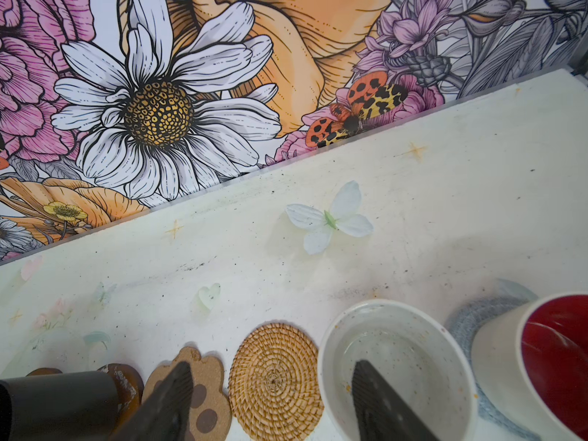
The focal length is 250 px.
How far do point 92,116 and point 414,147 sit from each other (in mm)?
431

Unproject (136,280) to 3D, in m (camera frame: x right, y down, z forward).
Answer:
(-0.249, 0.088, 0.364)

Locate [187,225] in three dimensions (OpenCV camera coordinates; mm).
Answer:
(-176, 9, 392)

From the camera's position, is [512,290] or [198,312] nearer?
[512,290]

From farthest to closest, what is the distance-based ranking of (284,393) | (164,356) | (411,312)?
1. (164,356)
2. (284,393)
3. (411,312)

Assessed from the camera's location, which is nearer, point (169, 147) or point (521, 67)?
point (169, 147)

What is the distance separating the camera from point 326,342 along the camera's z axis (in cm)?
17.4

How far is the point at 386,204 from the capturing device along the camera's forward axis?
0.327m

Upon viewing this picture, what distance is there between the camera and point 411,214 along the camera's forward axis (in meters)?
0.314

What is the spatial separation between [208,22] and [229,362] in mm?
349

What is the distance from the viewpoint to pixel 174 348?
297 millimetres

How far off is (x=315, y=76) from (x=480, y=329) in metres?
0.315

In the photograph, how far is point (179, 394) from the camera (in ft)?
0.237

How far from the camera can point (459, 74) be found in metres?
0.376

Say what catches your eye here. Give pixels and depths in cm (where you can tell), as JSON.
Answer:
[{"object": "speckled cup", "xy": [403, 344], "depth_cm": 23.6}, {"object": "desk", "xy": [461, 191], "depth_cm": 31.4}, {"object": "red-lined cup", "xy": [567, 363]}, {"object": "blue coaster", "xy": [468, 324], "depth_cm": 24.3}, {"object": "brown coaster", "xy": [123, 385], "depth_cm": 27.6}]

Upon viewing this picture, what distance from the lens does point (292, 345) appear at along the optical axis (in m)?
0.266

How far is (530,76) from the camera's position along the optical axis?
1.234 feet

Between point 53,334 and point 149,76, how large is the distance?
0.397 m
